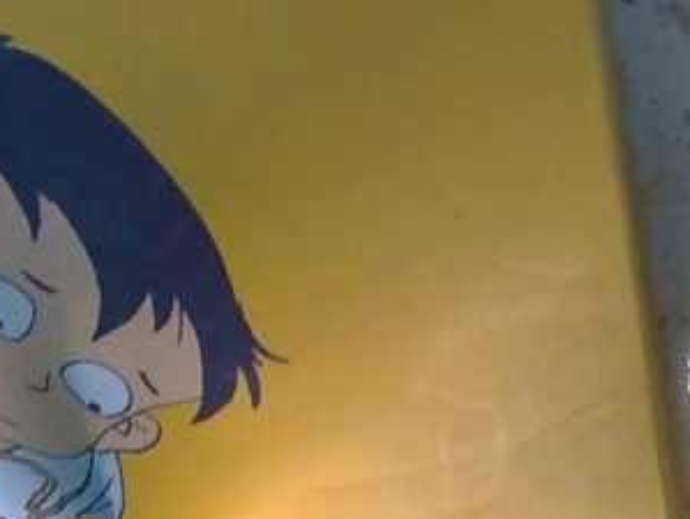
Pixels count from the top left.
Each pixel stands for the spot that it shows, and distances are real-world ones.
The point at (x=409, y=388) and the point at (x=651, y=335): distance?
0.9 inches
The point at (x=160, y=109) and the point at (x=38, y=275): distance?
0.8 inches
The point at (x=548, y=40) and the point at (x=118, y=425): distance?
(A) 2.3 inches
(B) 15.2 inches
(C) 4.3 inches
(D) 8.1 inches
A
